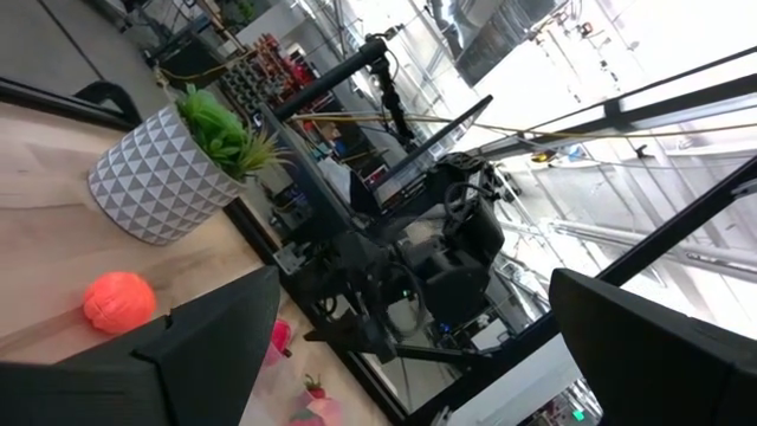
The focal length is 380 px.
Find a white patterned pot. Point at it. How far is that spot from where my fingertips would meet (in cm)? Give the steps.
Where the fingertips would meet: at (417, 284), depth ≈ 11.0 cm
White patterned pot: at (153, 179), depth ≈ 49.6 cm
Forward = object depth - fingertip depth = 49.6 - 11.0 = 38.6 cm
Right of the fingertips ≈ -30.8 cm
Down from the fingertips ≈ -6.9 cm
Distance = √(forward² + right² + down²) = √(38.6² + (-30.8)² + (-6.9)²) = 49.9 cm
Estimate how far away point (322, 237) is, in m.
1.30
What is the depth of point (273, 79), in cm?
431.4
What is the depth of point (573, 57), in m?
3.63
